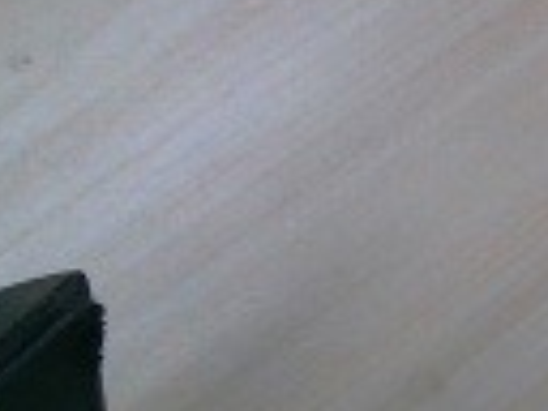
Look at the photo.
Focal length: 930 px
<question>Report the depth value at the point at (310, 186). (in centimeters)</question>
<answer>15.9 cm</answer>
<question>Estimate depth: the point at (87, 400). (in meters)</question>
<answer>0.087 m</answer>
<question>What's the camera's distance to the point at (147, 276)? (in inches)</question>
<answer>6.0 in</answer>
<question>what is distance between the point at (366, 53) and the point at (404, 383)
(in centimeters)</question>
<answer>5.8 cm</answer>
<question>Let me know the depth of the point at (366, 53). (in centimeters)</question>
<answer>16.6 cm</answer>
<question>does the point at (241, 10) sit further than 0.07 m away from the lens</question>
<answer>yes</answer>
